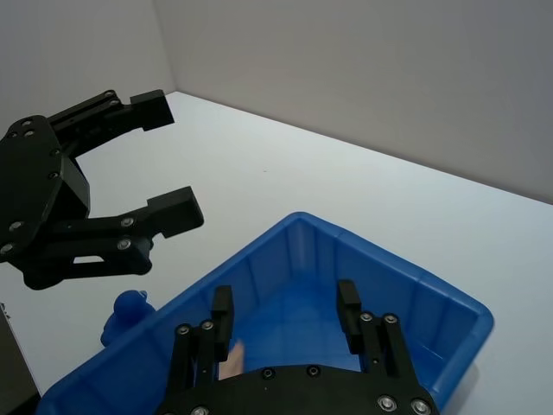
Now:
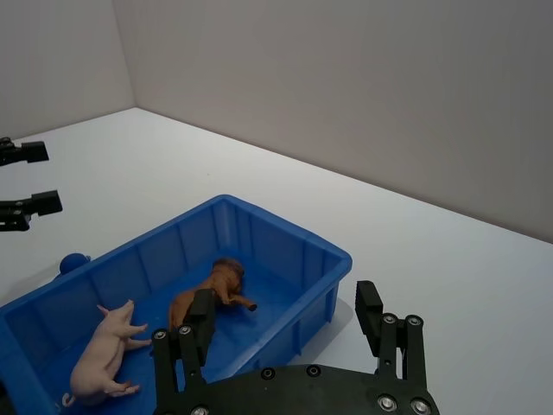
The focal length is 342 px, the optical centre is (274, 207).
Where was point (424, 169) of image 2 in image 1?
[543, 161]
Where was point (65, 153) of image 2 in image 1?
[107, 150]
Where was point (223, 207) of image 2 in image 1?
[298, 227]
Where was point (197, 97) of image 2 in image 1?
[244, 78]
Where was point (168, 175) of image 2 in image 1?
[220, 174]
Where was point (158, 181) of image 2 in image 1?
[210, 182]
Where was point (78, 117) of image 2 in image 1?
hidden
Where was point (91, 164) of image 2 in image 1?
[135, 163]
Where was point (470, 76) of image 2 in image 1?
out of view
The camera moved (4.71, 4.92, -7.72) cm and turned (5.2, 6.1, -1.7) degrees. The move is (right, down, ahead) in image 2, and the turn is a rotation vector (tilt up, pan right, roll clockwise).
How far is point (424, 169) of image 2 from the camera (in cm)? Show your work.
Match in image 1: (543, 161)
Lens distortion: small
Corrected for the turn = (543, 161) rotated by (-5.2, -6.1, 1.7) degrees = (488, 201)
Parallax in x = 488 - 424 = 64 px
Pixels from centre = 488 - 274 = 214 px
Depth = (focal length * move right - pixels from centre * move ahead) / parallax = (342 * 4.71 - 214 * (-7.72)) / 64 = (1610.82 - (-1652.08)) / 64 = 3262.9 / 64 = 51.0 cm
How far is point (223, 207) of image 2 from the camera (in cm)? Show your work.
Match in image 1: (298, 227)
Lens distortion: small
Corrected for the turn = (298, 227) rotated by (-5.2, -6.1, 1.7) degrees = (261, 259)
Parallax in y = 259 - 207 = 52 px
Pixels from centre = 259 - 207 = 52 px
Depth = (focal length * move down - pixels from centre * move ahead) / parallax = (342 * 4.92 - 52 * (-7.72)) / 52 = (1682.64 - (-401.44)) / 52 = 2084.08 / 52 = 40.1 cm
